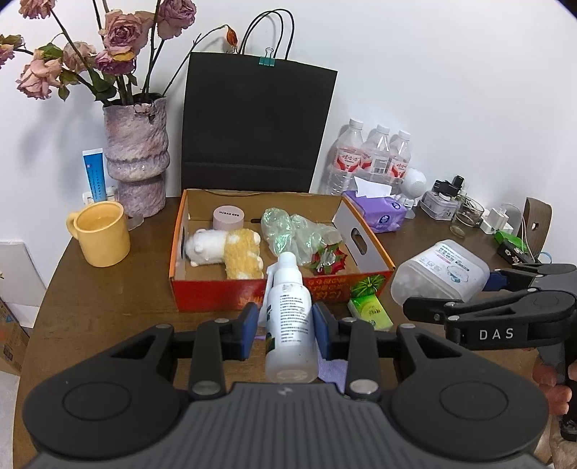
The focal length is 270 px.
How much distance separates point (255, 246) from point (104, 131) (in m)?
0.431

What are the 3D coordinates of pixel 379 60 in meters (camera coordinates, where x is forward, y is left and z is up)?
(0.484, -0.214, 0.415)

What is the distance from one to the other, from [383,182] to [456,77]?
39.2 centimetres

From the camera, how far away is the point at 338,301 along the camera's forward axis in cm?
40.9

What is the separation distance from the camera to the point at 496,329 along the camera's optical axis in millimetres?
115

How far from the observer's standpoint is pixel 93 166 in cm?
41.3

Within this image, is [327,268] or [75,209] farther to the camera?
[75,209]

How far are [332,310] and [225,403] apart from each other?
1.190ft

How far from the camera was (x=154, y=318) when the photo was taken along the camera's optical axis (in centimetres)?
33.1

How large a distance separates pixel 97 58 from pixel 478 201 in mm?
1140

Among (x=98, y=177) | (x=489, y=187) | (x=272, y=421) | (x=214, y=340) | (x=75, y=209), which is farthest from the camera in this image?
(x=489, y=187)

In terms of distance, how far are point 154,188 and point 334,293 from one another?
0.390 m

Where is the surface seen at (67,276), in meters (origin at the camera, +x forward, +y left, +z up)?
(0.342, 0.367, -0.056)

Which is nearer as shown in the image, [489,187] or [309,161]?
[309,161]

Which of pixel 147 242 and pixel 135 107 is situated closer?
pixel 135 107

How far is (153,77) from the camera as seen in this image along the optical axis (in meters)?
0.416

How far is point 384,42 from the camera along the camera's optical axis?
45.4cm

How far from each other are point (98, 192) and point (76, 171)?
14.4 centimetres

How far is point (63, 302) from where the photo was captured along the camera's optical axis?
11.97 inches

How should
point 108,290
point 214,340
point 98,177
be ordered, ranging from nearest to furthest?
point 214,340 → point 108,290 → point 98,177

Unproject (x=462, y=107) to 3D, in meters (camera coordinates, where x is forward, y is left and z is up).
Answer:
(0.585, -0.512, 0.392)

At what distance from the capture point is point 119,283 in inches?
14.20

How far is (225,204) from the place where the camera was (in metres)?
0.503
